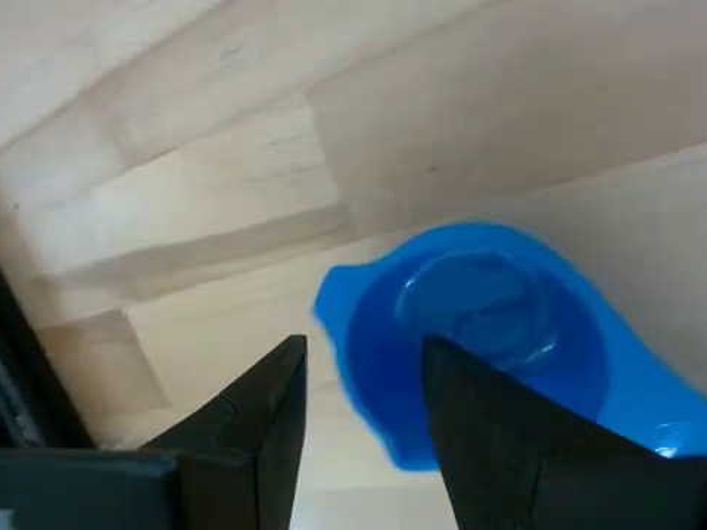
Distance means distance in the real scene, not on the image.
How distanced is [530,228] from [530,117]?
0.093 feet

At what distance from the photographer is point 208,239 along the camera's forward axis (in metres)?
0.161

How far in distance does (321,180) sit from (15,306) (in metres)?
0.163

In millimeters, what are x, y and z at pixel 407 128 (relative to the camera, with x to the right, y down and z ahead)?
(14, -36, 129)

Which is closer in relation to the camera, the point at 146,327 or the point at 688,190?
the point at 688,190

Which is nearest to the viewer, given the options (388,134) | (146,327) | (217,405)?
(217,405)

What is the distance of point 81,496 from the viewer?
0.112 ft

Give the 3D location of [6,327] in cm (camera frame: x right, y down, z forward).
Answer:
(-15.6, 2.8, 20.1)

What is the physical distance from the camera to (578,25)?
0.363 ft

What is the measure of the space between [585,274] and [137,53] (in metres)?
0.147

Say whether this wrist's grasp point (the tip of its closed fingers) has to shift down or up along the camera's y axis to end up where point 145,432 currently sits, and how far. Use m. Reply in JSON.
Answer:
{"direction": "down", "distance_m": 0.056}

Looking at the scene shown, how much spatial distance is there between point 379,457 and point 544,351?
7.4cm

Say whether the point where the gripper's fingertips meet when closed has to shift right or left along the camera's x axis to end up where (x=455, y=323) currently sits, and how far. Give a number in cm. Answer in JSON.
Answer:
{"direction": "right", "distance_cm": 2.6}

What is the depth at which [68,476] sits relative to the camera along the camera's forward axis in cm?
3.4

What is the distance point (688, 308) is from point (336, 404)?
0.107 metres

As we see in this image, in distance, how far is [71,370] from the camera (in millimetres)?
210

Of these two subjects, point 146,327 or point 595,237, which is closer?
point 595,237

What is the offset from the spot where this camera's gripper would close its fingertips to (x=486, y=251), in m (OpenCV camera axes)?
(0.032, -0.024, 0.014)

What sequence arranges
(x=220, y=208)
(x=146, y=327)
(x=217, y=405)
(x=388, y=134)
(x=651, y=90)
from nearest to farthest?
(x=217, y=405)
(x=651, y=90)
(x=388, y=134)
(x=220, y=208)
(x=146, y=327)

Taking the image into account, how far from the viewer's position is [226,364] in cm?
17.9

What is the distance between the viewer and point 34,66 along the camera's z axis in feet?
0.521

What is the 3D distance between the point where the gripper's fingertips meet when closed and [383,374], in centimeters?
2.0

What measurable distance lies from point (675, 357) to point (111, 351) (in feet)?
0.656

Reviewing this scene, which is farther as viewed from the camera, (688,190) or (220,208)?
(220,208)

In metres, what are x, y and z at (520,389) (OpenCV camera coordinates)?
(0.027, 0.020, 0.079)

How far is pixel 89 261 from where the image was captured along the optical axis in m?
0.183

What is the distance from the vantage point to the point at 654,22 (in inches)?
4.20
